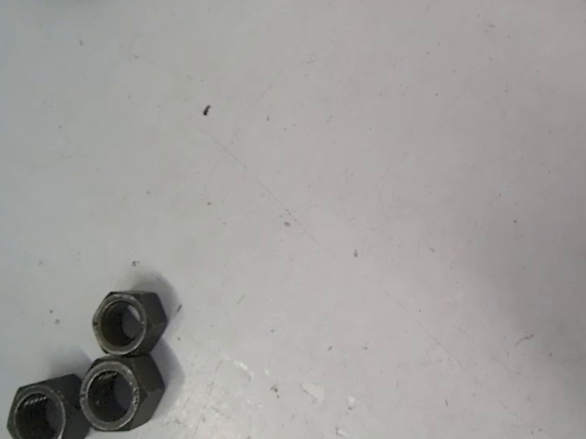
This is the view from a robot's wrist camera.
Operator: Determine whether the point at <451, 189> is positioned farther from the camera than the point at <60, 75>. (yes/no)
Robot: No.
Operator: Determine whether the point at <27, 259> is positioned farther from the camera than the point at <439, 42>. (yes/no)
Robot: Yes.
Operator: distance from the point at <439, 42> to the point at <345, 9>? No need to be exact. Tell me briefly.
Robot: 4 centimetres or so.
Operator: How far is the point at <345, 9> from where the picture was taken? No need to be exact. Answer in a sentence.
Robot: It's about 20 centimetres away.
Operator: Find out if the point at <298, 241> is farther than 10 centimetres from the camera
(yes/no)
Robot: Yes.
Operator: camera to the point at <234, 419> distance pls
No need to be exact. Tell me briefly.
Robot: 20 centimetres, roughly.
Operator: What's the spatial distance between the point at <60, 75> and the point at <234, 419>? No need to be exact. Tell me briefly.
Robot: approx 14 centimetres
